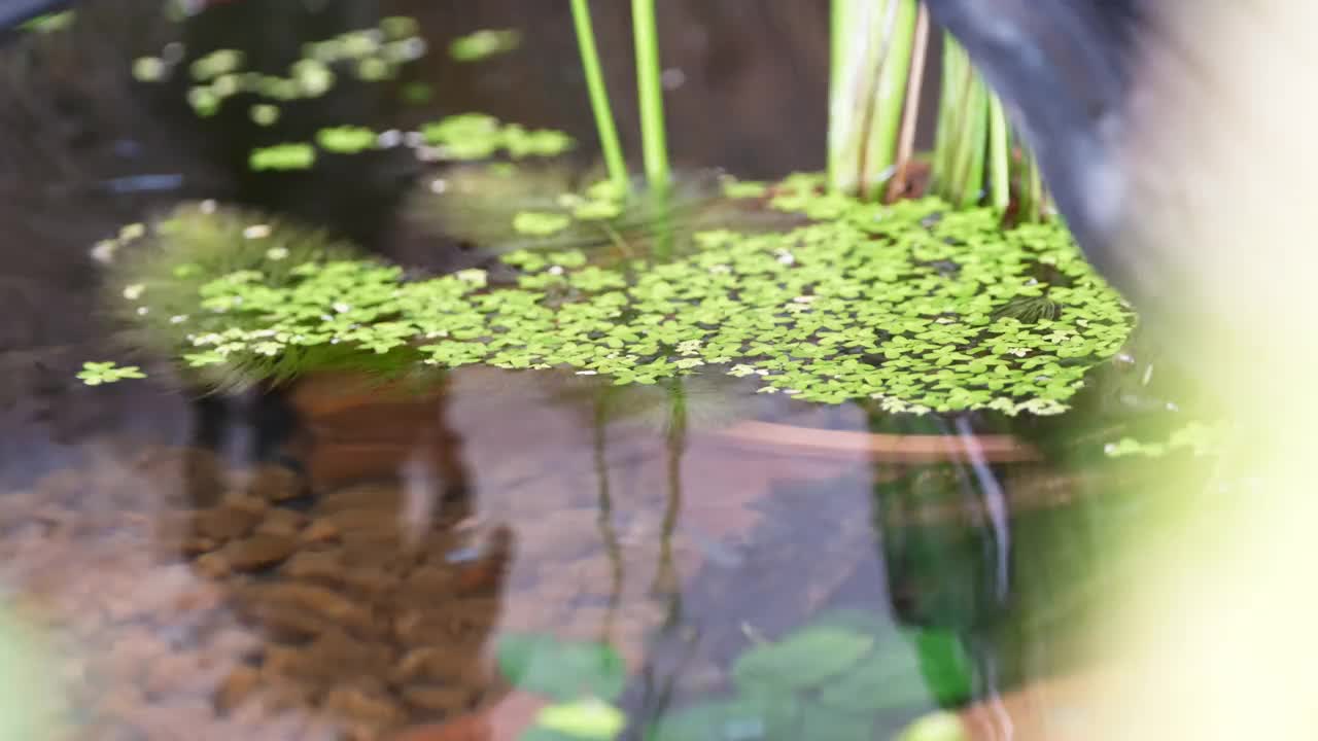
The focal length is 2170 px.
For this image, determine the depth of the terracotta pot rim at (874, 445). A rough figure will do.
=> about 56 cm
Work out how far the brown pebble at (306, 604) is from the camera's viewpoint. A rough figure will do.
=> about 51 cm
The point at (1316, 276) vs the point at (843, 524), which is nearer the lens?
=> the point at (1316, 276)
